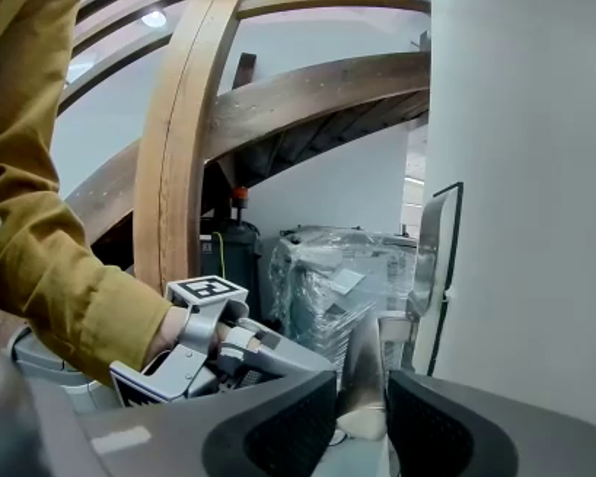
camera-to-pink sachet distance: no pink sachet visible
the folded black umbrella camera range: not found
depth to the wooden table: not found
